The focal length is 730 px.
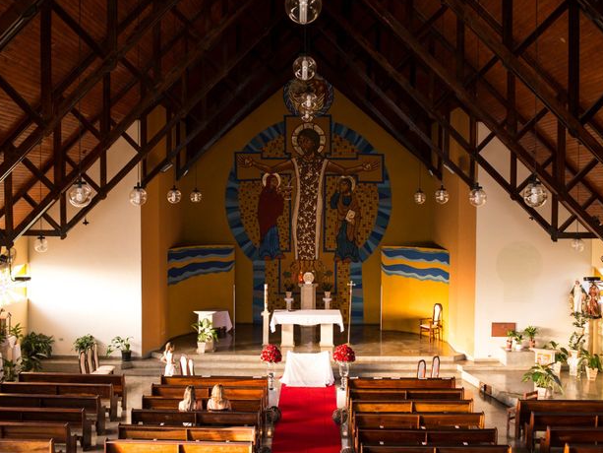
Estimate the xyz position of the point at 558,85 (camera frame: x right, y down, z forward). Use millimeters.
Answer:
(4166, -2290, 11867)

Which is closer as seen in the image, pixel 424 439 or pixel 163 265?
pixel 424 439

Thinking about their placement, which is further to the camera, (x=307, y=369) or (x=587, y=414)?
(x=307, y=369)

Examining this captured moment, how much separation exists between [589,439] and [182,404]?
5.92 m

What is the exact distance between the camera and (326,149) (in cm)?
2153

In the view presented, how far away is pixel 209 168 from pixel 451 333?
840cm

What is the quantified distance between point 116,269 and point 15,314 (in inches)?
97.7

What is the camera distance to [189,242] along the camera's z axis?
847 inches

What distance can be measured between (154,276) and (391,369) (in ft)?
20.2

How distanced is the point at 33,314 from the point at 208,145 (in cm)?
584

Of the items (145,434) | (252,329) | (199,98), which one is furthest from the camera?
(252,329)

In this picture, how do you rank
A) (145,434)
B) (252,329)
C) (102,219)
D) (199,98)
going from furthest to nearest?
(252,329), (102,219), (199,98), (145,434)

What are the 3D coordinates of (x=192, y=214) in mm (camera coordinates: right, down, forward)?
(-3228, -364, 21598)

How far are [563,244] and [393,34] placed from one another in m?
6.31

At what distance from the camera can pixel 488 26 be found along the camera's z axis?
12353 millimetres

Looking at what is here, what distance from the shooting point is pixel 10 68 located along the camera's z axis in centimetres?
1002

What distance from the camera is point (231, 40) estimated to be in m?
20.0

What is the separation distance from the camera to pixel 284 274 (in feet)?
71.4

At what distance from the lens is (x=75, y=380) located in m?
13.8

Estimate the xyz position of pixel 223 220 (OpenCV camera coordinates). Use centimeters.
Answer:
(-230, -19, 2165)

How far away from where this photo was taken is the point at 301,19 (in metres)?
6.38

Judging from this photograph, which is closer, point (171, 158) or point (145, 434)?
point (145, 434)

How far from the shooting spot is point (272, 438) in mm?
12227
